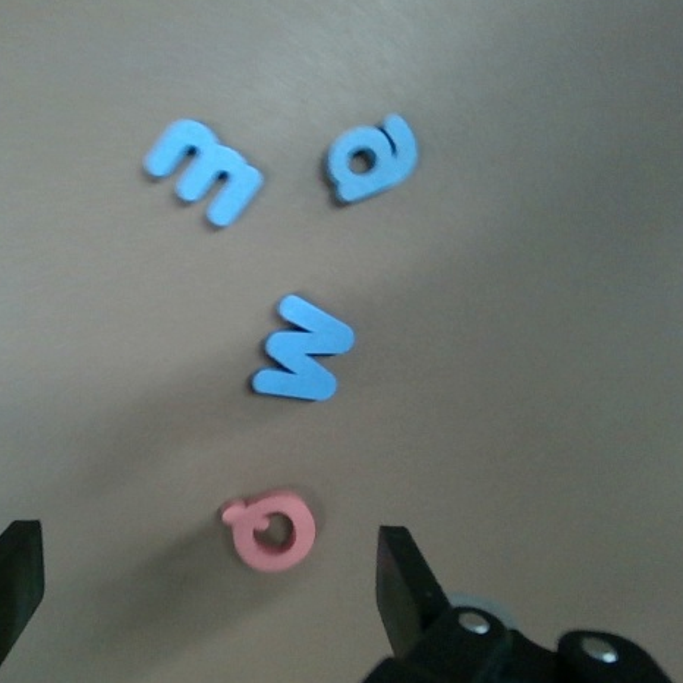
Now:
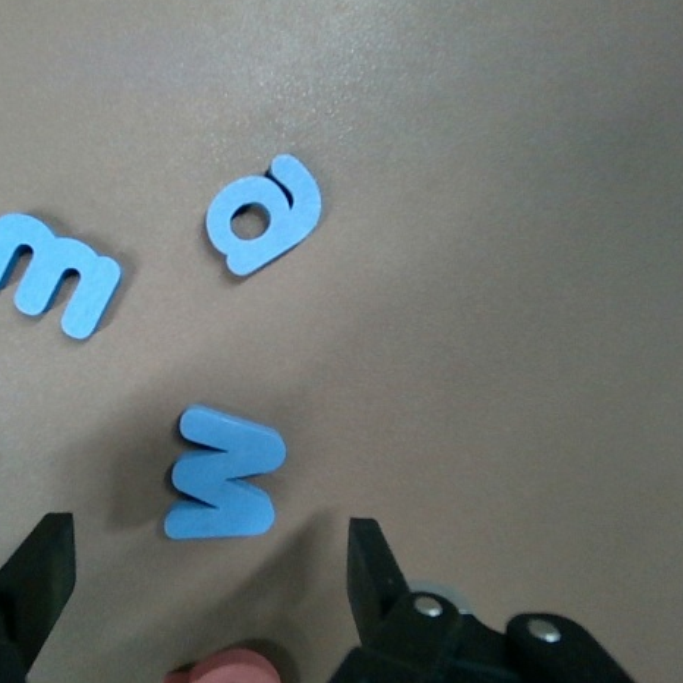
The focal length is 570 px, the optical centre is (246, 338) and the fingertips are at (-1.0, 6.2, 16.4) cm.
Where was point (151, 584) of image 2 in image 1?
[233, 426]
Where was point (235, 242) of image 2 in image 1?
[347, 174]
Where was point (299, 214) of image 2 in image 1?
[397, 164]
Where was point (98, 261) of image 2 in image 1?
[244, 169]
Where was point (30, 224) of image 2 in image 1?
[198, 131]
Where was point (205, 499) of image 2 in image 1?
[288, 366]
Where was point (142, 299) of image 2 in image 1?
[271, 205]
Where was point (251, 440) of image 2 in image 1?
[330, 327]
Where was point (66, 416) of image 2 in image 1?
[194, 288]
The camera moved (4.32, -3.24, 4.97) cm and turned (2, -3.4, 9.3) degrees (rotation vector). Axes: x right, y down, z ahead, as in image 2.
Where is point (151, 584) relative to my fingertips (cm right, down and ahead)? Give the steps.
Match in image 1: (233, 426)
Lens distortion: small
Corrected for the turn = (233, 426) rotated by (-2, 3.4, -9.3) degrees = (283, 445)
Disparity in y = 445 - 584 = -139 px
Pixels from centre = 445 - 338 = 107 px
Depth = (focal length · move down - pixels from centre · move ahead) / disparity = (570 · (-3.24) - 107 · 4.97) / (-139) = (-1846.8 - 531.79) / (-139) = -2378.59 / (-139) = 17.1 cm
Right of the camera = (x - centre x) · depth / focal length = (151 - 246) · 17.1 / 570 = -2.9 cm
Down from the camera = (y - centre y) · depth / focal length = (584 - 338) · 17.1 / 570 = 7.4 cm
From the fingertips = (right, down, depth) - fingertips = (-2.9, 7.4, 17.1) - (-1.0, 6.2, 16.4) = (-1.9, 1.2, 0.7) cm
Between the fingers? maybe
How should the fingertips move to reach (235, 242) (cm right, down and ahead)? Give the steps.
Match in image 1: (347, 174)
Lens distortion: small
Corrected for the turn = (347, 174) rotated by (-2, 3.4, -9.3) degrees = (355, 177)
Disparity in x = 355 - 235 = 120 px
Pixels from centre = 355 - 246 = 109 px
Depth = (focal length · move right - pixels from centre · move ahead) / disparity = (570 · 4.32 - 109 · 4.97) / 120 = (2462.4 - 541.73) / 120 = 1920.67 / 120 = 16.0 cm
Right of the camera = (x - centre x) · depth / focal length = (235 - 246) · 16.0 / 570 = -0.3 cm
Down from the camera = (y - centre y) · depth / focal length = (242 - 338) · 16.0 / 570 = -2.7 cm
From the fingertips = (right, down, depth) - fingertips = (-0.3, -2.7, 16.0) - (-1.0, 6.2, 16.4) = (0.7, -8.9, -0.4) cm
Between the fingers? no
